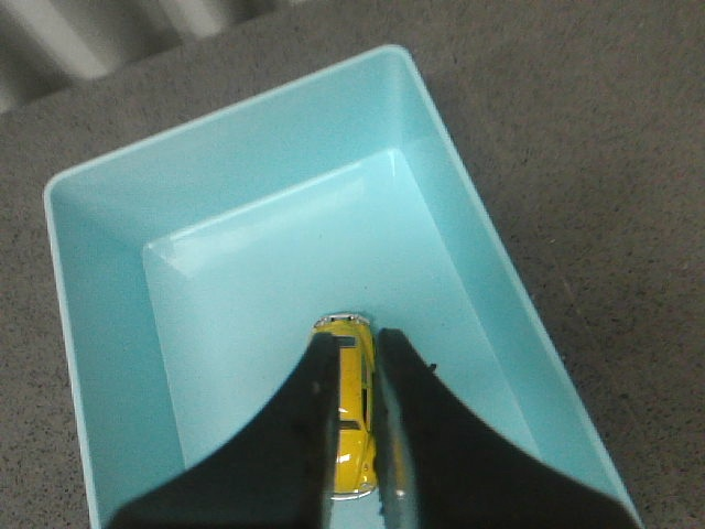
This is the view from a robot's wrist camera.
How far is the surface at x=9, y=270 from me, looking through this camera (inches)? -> 17.0 inches
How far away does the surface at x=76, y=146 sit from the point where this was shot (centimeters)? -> 46.1 centimeters
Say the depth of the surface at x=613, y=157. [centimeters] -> 40.1 centimeters
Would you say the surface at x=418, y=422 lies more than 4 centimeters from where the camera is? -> Yes
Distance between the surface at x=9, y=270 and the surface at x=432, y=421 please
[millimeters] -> 447 millimeters
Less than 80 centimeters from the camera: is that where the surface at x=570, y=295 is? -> Yes
